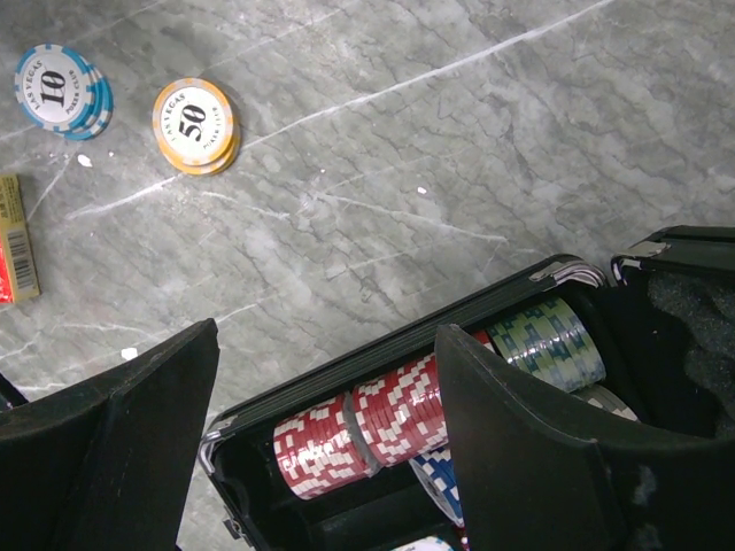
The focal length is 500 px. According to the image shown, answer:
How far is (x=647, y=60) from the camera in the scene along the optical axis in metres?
0.220

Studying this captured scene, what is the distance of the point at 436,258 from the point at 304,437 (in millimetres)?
106

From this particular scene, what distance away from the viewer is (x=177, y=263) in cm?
25.7

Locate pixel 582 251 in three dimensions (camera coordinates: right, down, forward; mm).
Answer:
(102, -11, 241)

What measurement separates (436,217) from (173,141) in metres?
0.131

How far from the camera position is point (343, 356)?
0.249 meters

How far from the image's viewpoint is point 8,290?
0.802ft

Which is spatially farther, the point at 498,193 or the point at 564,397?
the point at 498,193

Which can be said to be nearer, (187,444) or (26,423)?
(26,423)

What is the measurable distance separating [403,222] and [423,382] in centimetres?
7.7

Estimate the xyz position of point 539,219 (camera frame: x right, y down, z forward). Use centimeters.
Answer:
(8.1, -2.6, 23.9)

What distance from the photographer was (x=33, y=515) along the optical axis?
0.061 meters

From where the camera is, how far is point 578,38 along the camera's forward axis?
8.65 inches

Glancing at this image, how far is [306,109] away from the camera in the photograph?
0.234 m

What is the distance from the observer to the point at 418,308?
25.3 cm

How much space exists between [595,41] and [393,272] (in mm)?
136

